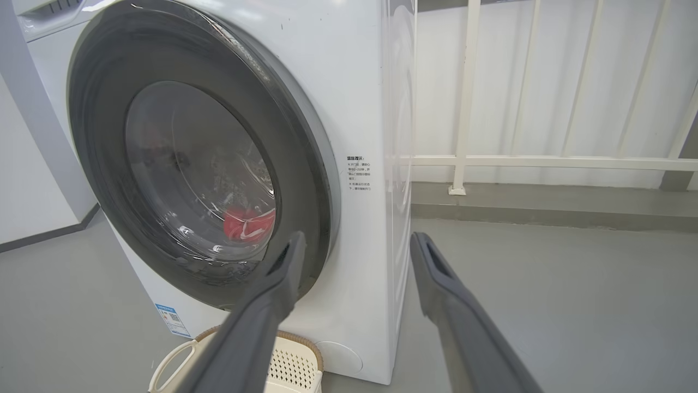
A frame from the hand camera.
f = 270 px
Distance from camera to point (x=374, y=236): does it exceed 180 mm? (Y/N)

Y.

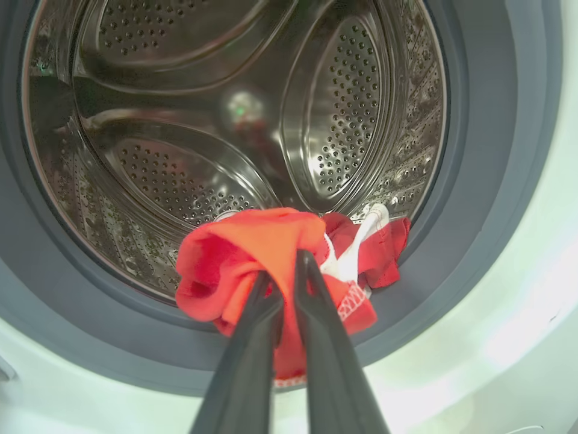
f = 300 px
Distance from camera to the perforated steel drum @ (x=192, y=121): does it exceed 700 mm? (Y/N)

N.

